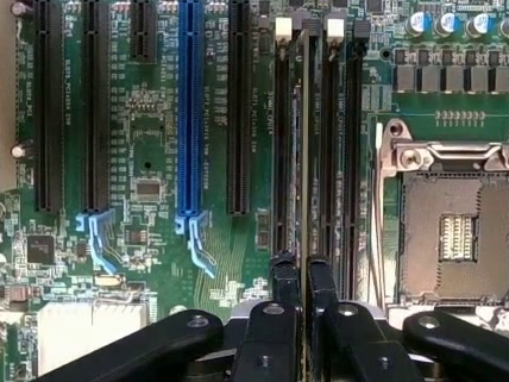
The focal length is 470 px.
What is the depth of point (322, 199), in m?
0.20
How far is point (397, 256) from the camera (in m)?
0.20
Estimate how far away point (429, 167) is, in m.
0.20
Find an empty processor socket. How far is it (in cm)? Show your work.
Position in the image: (458, 231)
Edge pixels: (457, 302), (459, 172)
Apparent size = √((459 − 457)² + (302 − 172)²) = 130 px
True size ≈ 5.7 cm
Distance = focal length × true size / apparent size = 470 × 5.7 / 130 = 20.6 cm
